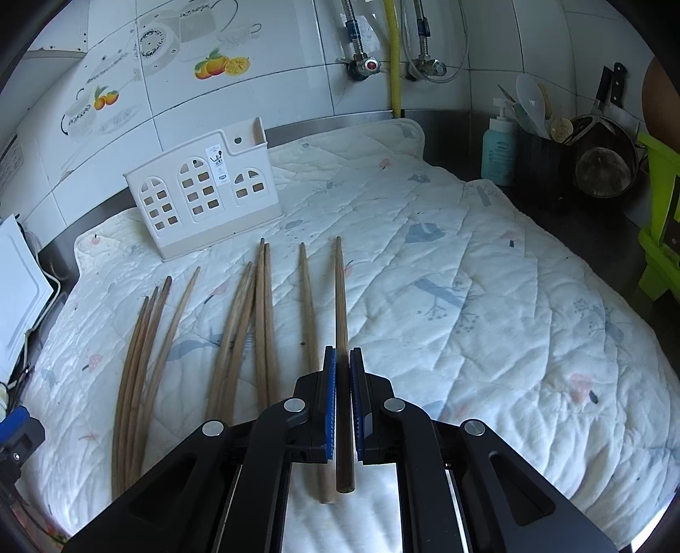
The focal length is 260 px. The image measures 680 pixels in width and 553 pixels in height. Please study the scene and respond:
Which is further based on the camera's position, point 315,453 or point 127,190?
point 127,190

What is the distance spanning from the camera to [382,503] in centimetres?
9.4

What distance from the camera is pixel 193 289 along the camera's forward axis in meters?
0.25

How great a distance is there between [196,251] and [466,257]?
0.33m

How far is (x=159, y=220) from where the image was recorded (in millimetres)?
281

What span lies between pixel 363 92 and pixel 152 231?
43.6cm

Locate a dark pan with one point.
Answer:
[603, 166]

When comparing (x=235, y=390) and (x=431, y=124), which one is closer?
(x=235, y=390)

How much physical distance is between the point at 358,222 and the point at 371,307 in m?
0.14

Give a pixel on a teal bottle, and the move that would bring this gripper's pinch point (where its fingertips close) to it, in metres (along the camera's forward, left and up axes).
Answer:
(499, 153), offset (0.212, -0.273, 0.269)

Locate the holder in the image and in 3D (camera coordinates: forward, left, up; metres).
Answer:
(199, 196), at (0.280, 0.176, 0.117)

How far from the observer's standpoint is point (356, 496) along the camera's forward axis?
0.326 ft

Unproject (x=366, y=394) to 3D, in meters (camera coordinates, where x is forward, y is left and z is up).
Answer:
(0.085, -0.010, -0.036)

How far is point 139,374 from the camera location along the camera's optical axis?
0.17 m

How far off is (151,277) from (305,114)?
380 mm

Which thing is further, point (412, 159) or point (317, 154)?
point (412, 159)

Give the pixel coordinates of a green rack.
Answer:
[658, 238]

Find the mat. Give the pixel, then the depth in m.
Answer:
(488, 298), 0.183 m

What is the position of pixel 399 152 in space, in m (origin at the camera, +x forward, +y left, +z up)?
(0.456, -0.119, 0.269)

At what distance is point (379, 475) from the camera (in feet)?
0.35

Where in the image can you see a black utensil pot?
(544,170)

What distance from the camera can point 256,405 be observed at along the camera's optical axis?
14.7 centimetres

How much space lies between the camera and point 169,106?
1.024ft
